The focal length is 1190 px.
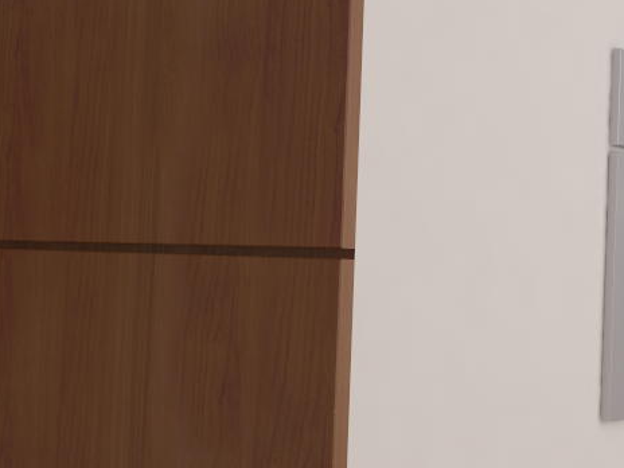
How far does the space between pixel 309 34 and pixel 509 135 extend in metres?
0.29

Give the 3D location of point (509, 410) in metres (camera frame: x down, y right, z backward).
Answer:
(0.19, 0.21, -1.34)

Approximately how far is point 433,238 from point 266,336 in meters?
0.20

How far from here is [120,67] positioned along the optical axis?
1.32 meters

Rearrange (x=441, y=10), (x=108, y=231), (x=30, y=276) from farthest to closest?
(x=30, y=276), (x=108, y=231), (x=441, y=10)

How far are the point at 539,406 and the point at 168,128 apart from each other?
20.7 inches

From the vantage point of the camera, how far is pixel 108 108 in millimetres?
1333

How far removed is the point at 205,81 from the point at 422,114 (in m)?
0.23

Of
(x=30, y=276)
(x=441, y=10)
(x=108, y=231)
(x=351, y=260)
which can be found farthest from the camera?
(x=30, y=276)

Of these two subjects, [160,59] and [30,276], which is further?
[30,276]

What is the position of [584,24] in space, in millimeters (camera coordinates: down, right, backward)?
(-247, 320, -1455)

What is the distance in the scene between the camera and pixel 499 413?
1322mm

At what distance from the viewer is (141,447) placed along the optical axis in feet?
4.17

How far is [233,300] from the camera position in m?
1.19

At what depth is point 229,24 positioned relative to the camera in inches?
47.9

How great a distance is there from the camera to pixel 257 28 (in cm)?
119

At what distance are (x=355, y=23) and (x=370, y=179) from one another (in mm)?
146

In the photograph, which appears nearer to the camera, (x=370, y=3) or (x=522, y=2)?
(x=370, y=3)

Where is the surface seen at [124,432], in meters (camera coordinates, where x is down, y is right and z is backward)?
(0.22, -0.20, -1.29)

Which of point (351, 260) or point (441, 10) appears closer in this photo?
point (351, 260)

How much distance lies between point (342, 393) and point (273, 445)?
95 mm

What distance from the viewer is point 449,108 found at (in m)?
1.24

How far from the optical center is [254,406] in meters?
1.17
